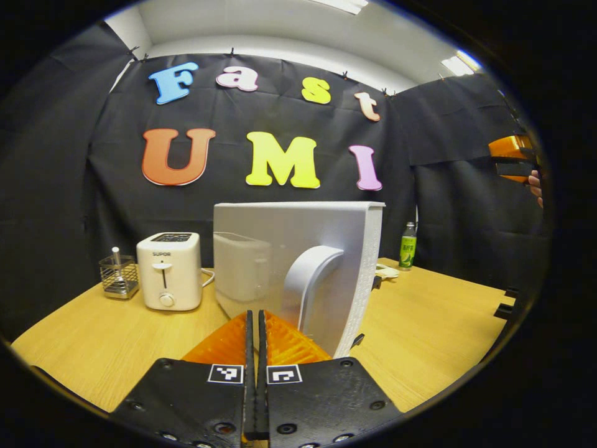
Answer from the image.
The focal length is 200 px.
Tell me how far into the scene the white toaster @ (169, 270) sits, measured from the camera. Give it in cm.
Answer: 29.5
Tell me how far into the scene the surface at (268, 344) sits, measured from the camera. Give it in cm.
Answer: 9.0
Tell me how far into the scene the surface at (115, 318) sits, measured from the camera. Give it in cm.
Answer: 20.9
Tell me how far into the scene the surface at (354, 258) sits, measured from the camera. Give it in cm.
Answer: 12.2
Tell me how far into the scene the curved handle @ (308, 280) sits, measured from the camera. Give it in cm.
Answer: 11.9
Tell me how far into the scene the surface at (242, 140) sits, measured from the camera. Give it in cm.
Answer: 76.8
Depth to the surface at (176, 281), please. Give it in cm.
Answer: 30.3
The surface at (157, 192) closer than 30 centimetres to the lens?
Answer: no
